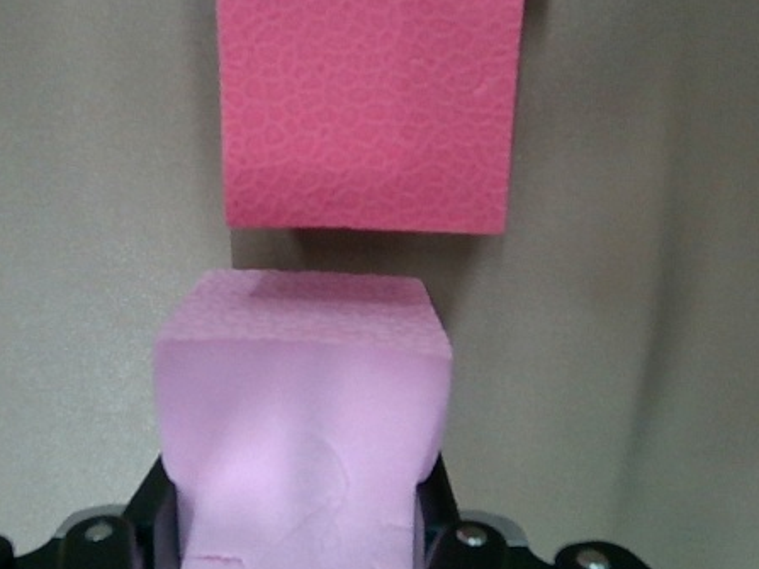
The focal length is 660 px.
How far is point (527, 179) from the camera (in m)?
0.195
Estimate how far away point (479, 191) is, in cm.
13.6
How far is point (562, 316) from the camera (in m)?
0.210
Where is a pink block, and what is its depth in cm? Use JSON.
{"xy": [369, 36], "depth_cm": 12.7}
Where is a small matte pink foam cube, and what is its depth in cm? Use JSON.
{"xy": [306, 381], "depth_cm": 12.7}
